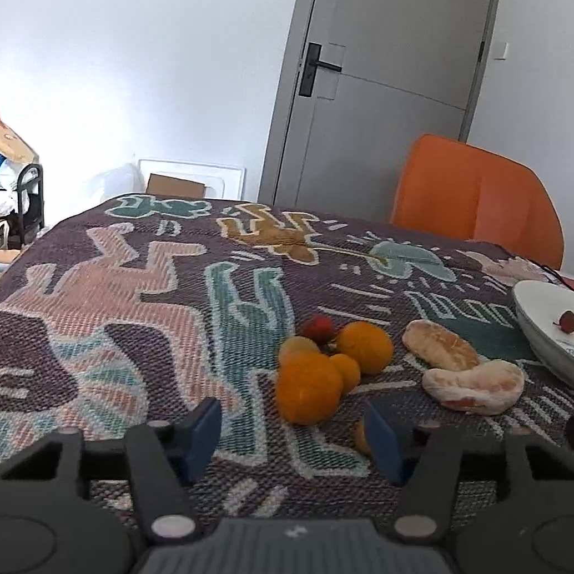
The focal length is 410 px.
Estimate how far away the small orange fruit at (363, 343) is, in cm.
26.9
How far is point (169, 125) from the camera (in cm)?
152.3
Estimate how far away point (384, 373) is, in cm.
28.2
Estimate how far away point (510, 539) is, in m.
0.05
